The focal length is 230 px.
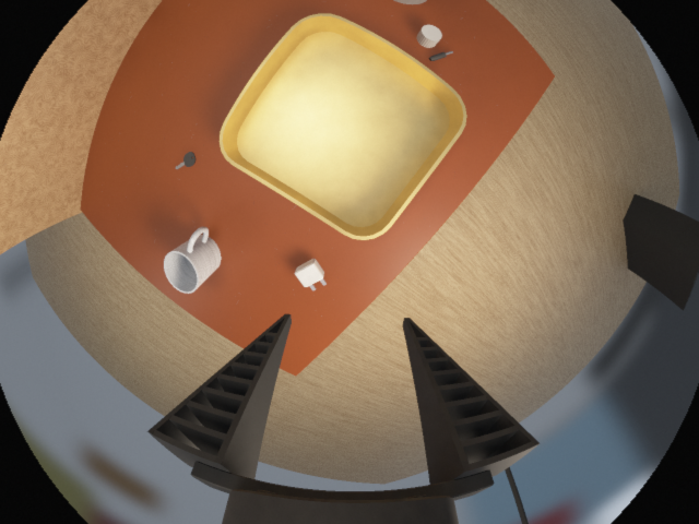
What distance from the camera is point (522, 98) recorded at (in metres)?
0.26

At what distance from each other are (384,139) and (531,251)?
1.43 meters

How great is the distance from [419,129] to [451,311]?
4.200 feet

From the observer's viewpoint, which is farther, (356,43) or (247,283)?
(247,283)

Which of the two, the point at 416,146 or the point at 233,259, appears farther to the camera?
the point at 233,259

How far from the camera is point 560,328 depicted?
1507 millimetres

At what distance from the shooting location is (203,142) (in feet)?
0.97

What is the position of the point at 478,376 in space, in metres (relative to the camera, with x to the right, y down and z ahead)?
(1.165, 1.027, 1.668)

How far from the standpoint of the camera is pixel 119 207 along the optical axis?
32.6 cm

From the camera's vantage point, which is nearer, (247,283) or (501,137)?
(501,137)

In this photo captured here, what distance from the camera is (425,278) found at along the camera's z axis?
1.23m

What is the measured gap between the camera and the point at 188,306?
1.413 ft

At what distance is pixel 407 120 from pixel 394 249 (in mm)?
211

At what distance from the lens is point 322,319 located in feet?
1.44

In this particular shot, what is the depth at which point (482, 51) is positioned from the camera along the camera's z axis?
0.23m

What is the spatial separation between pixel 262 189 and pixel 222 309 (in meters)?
0.27

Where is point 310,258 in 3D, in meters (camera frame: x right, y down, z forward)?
(-0.066, -0.006, 0.386)
